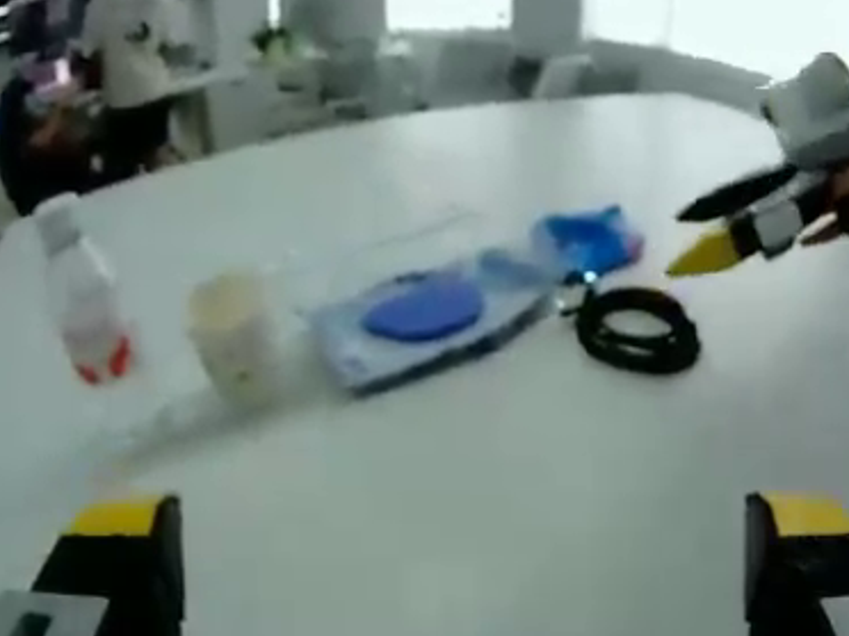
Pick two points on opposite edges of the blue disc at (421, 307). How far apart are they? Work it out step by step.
Physical size ≈ 10.3 cm
Edge pixels: (360, 320), (479, 296)
Size in the image = √((479 − 360)² + (320 − 296)²) = 121 px
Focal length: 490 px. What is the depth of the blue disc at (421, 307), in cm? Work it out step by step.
Depth = focal length × physical size / size in the image = 490 × 10.3 / 121 = 41.7 cm
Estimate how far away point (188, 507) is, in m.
0.239
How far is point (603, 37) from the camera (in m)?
2.476
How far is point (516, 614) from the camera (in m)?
0.198
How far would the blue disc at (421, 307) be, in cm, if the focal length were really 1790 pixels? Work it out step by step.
Depth = focal length × physical size / size in the image = 1790 × 10.3 / 121 = 152.4 cm
